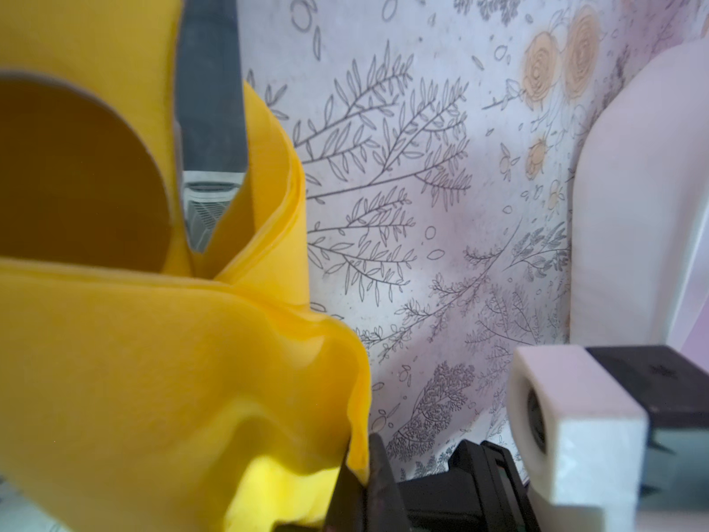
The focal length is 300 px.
Compute the depth of pixel column 551, row 241 in camera coordinates.
Answer: approx. 7.9 inches
Range to pixel column 555, row 71?
Answer: approx. 5.9 inches
Check if pixel column 462, row 50 is closer to camera than pixel column 336, row 487.
Answer: no
How far are pixel column 434, row 401 and pixel column 336, row 487 from each other?
Answer: approx. 4.5 inches
how far is pixel column 442, row 244 from pixel column 527, row 513 in real life
Answer: approx. 4.4 inches
